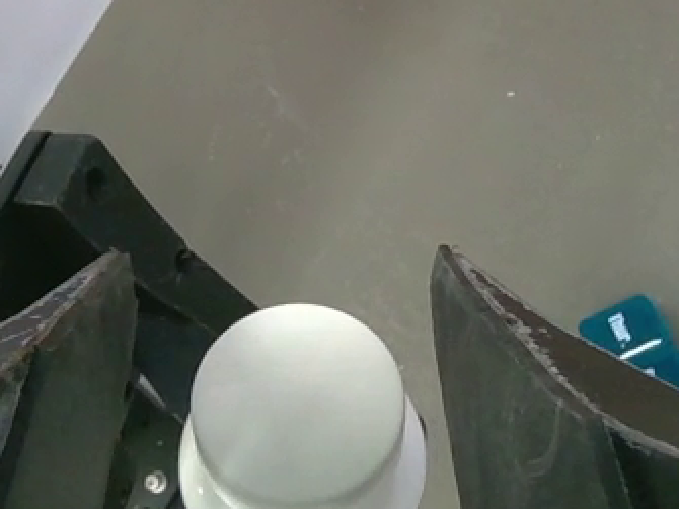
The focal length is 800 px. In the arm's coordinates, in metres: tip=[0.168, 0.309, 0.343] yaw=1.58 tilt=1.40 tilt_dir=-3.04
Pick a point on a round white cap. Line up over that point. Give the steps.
Round white cap: pixel (296, 392)
Spot straight below the gripper: (601, 470)
Gap right in the picture: about 0.000 m
Gap up in the picture: about -0.022 m, ignoring height (the point only appears above the landing spot because of the viewpoint)
Picture right, in the arm's axes = (cos(yaw), sin(yaw)) = (cos(1.58), sin(1.58)) = (-0.009, 1.000)
Picture up, in the arm's axes = (-sin(yaw), cos(yaw)) = (-1.000, -0.009)
Move = gap right * picture right + gap up * picture up = 0.000 * (-0.009, 1.000) + (-0.022) * (-1.000, -0.009) = (0.022, 0.000) m
New position = tip + move = (0.168, 0.309) + (0.022, 0.000) = (0.190, 0.309) m
Length of the move = sqrt(0.022^2 + 0.000^2) = 0.022 m
Lined up before moving (within 0.02 m)? 0.022 >= 0.02, so no
